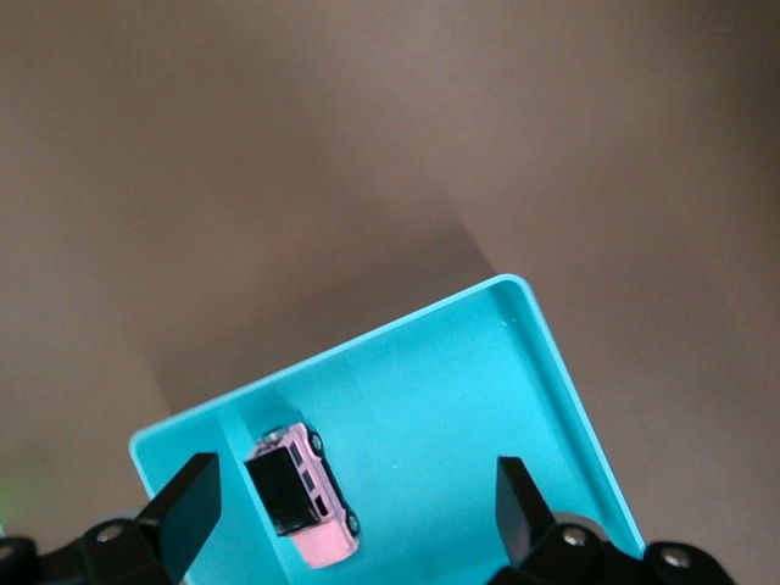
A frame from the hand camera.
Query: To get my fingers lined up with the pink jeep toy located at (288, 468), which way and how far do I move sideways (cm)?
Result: Left by 7.3 centimeters
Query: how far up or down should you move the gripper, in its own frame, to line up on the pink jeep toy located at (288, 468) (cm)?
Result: Down by 10.8 centimeters
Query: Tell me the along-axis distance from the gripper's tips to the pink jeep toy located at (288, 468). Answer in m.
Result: About 0.211 meters
